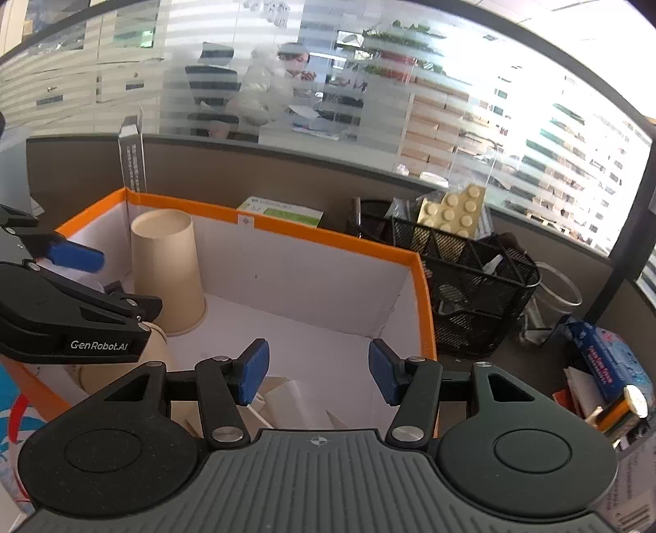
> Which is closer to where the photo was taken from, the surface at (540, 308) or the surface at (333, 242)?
surface at (333, 242)
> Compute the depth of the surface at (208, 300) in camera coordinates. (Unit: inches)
11.5
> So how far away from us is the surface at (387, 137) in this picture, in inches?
11.5
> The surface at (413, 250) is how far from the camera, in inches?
11.8
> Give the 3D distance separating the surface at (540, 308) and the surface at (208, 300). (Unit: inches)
14.7
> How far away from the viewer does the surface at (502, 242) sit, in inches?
11.6
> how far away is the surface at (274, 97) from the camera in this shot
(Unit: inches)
11.5
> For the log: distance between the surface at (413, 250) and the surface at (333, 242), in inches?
4.2
